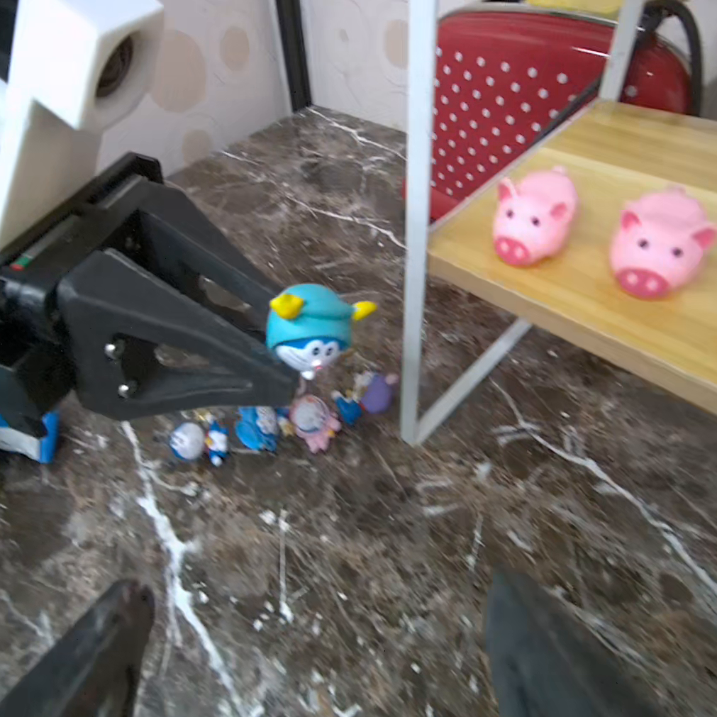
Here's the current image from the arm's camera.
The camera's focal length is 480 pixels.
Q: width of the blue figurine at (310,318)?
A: About 1.1 inches.
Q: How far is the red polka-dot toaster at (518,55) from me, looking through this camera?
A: About 14.4 inches.
